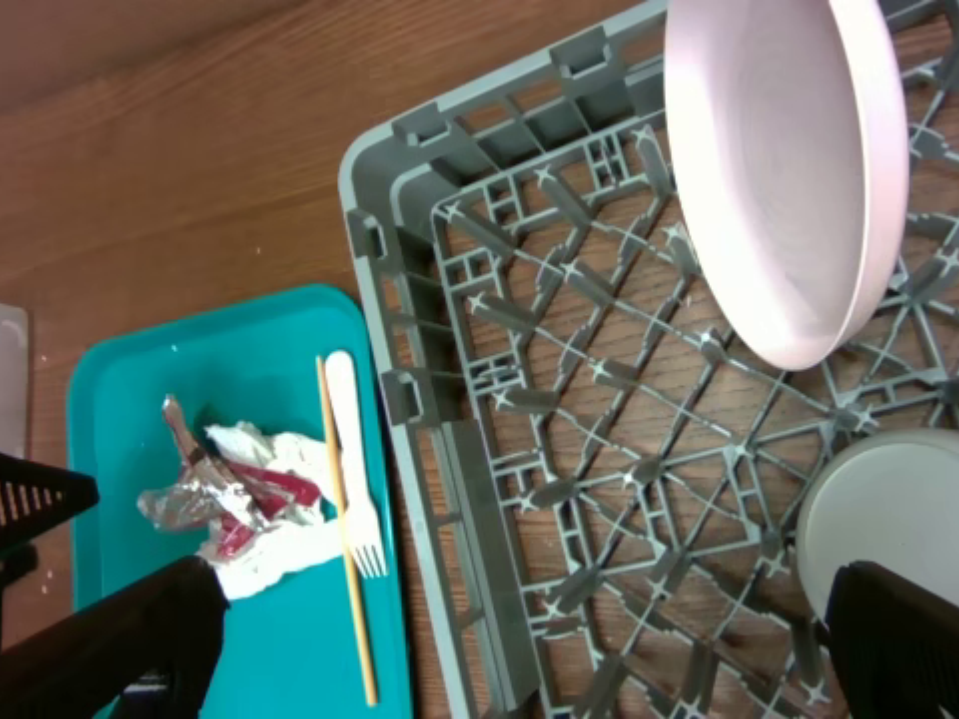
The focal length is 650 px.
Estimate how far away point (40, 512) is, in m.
0.293
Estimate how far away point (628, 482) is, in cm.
37.5
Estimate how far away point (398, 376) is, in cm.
35.5
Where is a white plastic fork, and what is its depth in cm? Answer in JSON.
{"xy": [340, 370], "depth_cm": 45.9}
